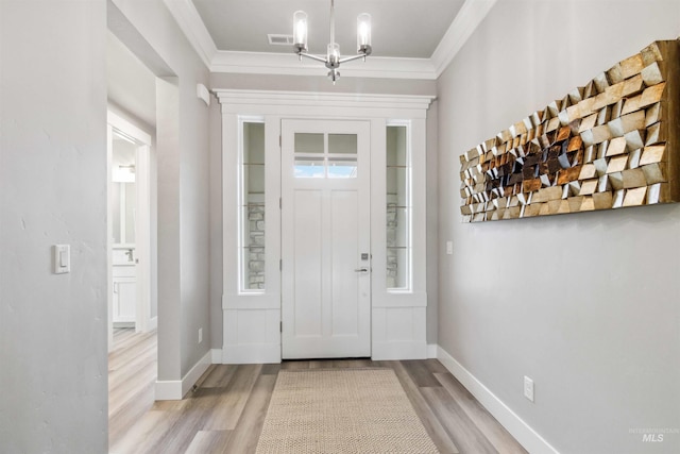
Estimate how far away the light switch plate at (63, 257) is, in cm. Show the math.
Edge pixels: (62, 244), (62, 273)
Real span ≈ 11.4 cm
Span in the image = 273 − 244 = 29 px
Focal length ≈ 350 px
Depth = focal length × real span / span in the image = 350 × 11.4 / 29 = 137.6 cm
